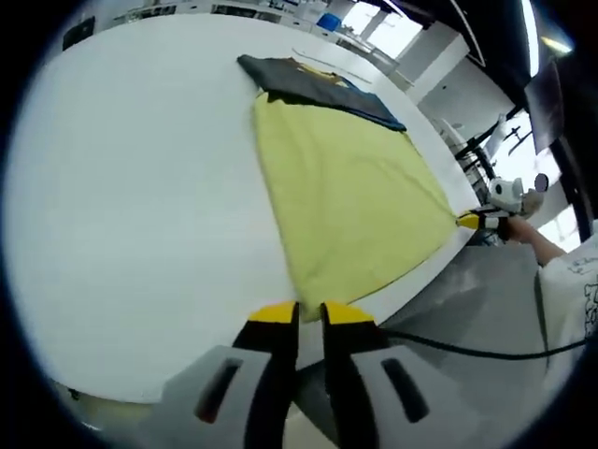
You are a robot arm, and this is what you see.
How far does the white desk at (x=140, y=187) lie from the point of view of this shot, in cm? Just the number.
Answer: 10.9
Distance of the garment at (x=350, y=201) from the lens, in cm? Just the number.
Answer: 19.5
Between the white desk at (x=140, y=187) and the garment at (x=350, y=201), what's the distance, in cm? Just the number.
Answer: 19.2
